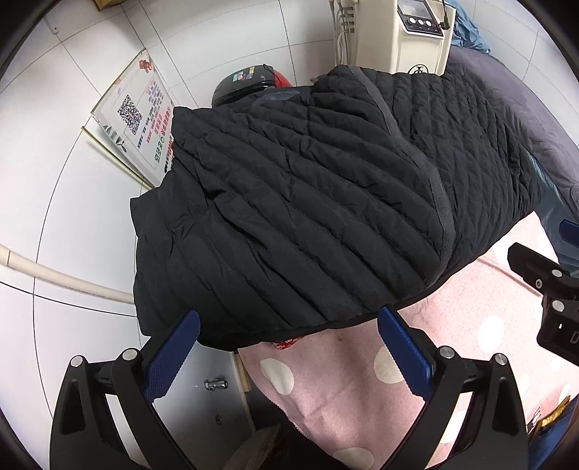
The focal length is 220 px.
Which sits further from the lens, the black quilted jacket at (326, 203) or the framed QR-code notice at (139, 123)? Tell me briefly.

The framed QR-code notice sits farther back.

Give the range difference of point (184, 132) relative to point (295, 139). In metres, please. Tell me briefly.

Point (184, 132) is 0.038 meters farther back.

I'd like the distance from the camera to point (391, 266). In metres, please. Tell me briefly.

0.132 meters.

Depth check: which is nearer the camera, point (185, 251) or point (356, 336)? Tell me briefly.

Going with point (185, 251).

